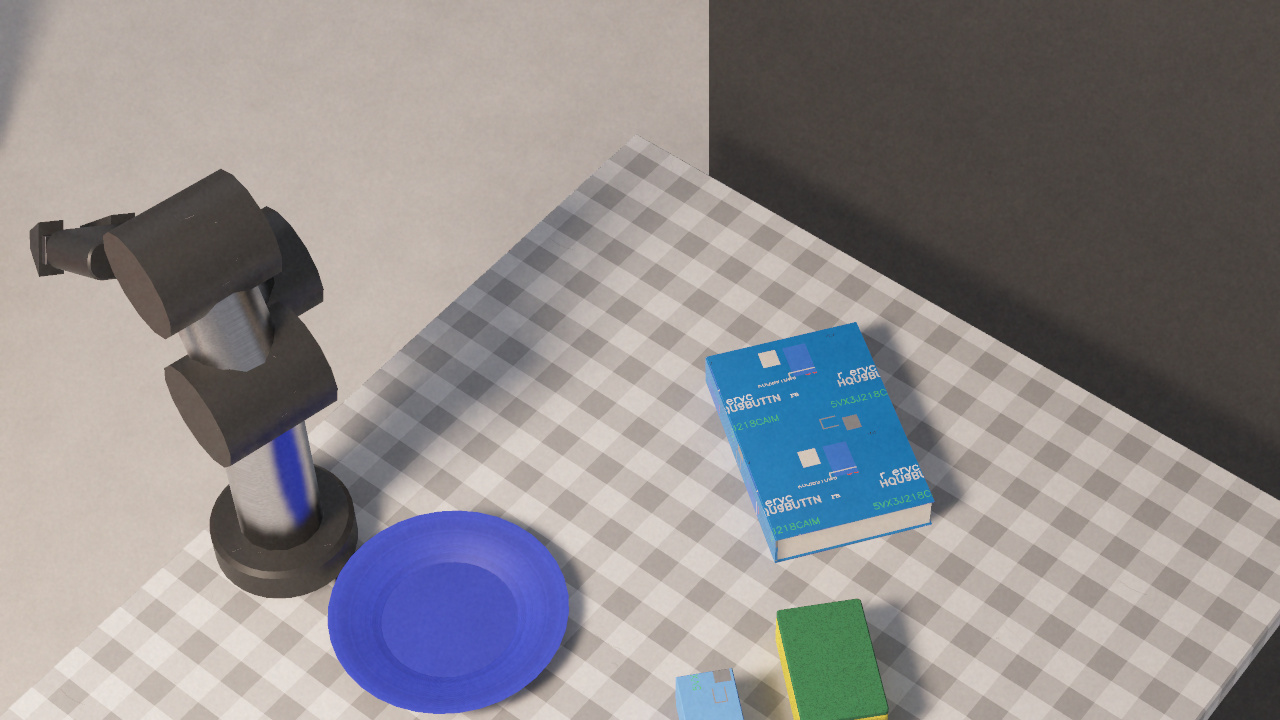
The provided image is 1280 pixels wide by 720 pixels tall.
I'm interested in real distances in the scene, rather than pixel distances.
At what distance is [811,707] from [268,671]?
0.411 metres

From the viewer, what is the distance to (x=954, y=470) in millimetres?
2014

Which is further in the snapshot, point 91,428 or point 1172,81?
point 91,428

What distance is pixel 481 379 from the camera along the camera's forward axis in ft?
6.831

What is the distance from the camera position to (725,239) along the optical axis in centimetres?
217.2

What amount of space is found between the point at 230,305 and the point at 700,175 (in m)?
0.579

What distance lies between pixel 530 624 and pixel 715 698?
166 millimetres

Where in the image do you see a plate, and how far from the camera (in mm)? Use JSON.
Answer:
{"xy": [448, 612], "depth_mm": 1936}

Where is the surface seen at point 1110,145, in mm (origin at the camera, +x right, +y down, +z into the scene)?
(378, -172, 2039)

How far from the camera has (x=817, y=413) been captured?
2.014 metres

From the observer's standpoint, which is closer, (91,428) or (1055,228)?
(1055,228)

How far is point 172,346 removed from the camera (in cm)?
297.0

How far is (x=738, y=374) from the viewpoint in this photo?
6.693ft

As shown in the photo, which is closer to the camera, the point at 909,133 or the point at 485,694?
the point at 485,694

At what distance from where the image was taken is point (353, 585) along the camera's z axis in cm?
194.1

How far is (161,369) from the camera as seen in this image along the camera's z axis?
9.676 feet

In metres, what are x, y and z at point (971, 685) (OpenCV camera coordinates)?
(0.247, 0.243, 1.890)

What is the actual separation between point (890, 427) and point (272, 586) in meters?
0.498
